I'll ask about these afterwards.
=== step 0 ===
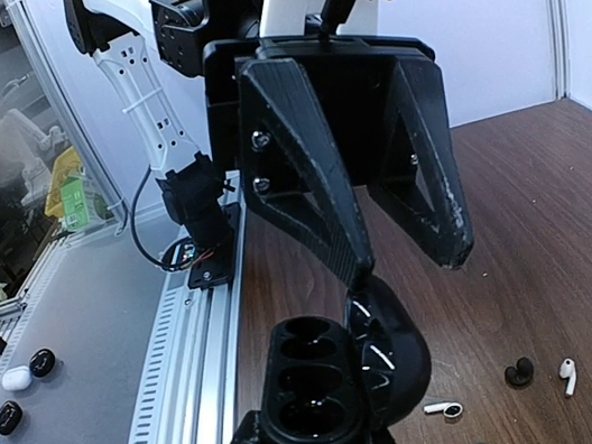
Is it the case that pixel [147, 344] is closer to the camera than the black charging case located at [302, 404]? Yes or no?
no
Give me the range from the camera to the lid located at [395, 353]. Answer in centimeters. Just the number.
8.1
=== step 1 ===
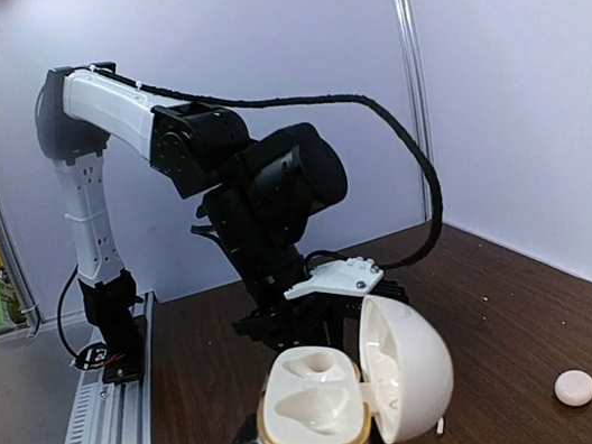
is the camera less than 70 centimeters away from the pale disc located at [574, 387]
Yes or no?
yes
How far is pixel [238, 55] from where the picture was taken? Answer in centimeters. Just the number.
73.7
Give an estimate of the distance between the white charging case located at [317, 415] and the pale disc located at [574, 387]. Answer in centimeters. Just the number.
40.8
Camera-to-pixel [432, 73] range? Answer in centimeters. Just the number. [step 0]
13.2
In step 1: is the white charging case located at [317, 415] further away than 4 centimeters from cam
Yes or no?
yes
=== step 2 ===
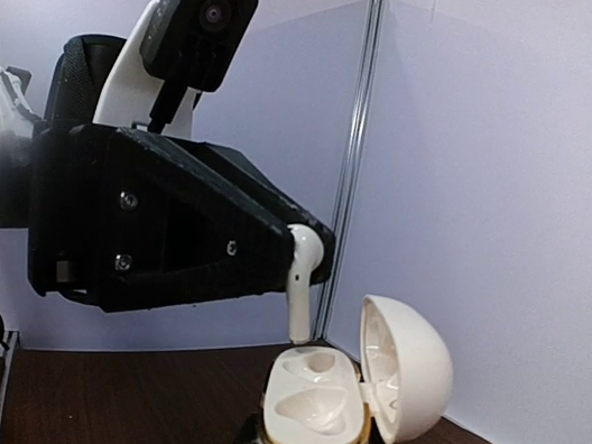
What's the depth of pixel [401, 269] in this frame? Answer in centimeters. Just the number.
77.6
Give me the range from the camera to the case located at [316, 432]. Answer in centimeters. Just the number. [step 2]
6.5
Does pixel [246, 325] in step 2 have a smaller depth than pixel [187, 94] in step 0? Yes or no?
no
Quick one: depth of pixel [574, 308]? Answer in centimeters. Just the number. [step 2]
46.7
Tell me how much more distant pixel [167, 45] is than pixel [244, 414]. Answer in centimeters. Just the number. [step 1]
26.7
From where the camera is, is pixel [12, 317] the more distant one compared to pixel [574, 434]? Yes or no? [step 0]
yes
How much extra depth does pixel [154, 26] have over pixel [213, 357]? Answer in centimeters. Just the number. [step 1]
12.1
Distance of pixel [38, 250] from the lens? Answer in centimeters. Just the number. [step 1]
68.6
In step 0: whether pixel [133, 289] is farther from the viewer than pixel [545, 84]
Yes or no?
no
